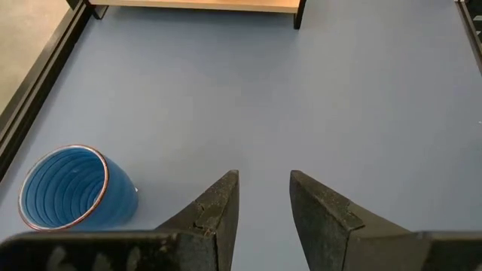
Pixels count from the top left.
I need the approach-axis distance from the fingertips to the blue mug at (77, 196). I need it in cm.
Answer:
16.0
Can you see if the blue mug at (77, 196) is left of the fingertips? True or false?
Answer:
True.
